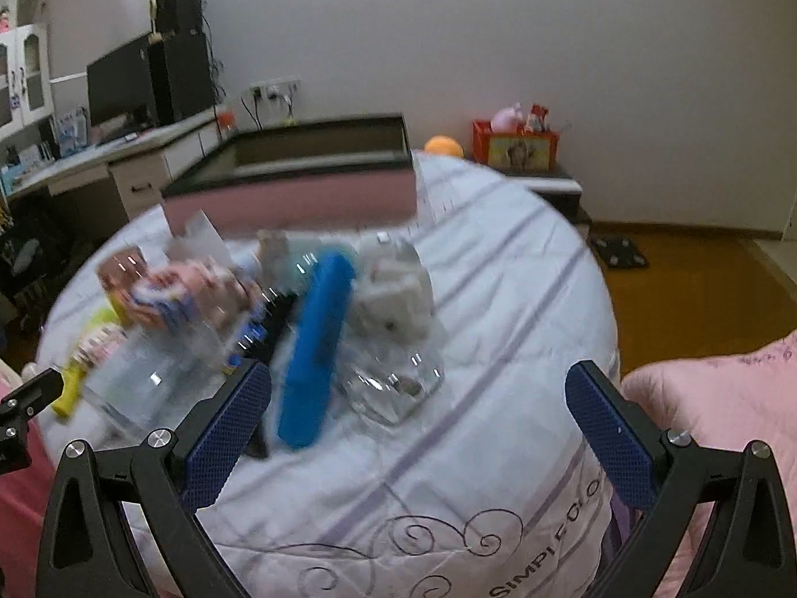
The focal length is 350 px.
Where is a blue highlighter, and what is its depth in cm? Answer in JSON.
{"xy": [306, 391], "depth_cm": 15.6}
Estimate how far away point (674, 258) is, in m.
1.50
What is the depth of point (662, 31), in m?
1.09
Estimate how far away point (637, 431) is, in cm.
6.8
